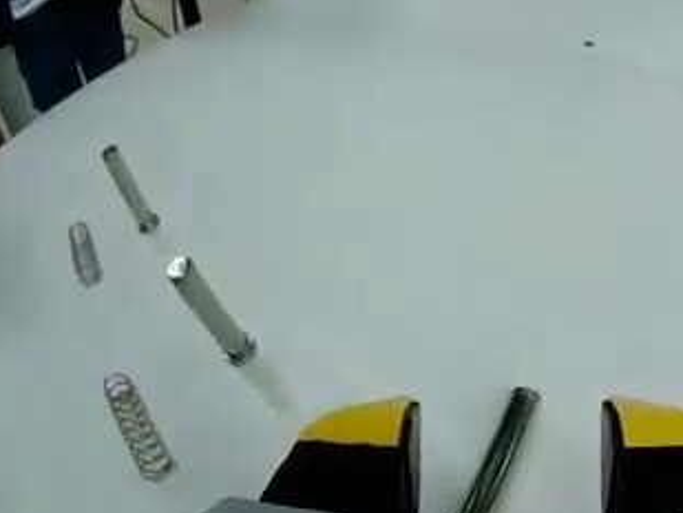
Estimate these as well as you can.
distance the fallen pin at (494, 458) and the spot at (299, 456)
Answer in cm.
My estimate is 9.0 centimetres.

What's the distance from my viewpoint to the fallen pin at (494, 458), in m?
About 0.148 metres.

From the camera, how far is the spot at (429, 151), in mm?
Depth: 282 millimetres.

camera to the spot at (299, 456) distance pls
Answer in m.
Approximately 0.089 metres.

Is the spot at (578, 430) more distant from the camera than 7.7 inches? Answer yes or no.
no

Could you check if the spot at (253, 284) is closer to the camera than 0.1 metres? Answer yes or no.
no

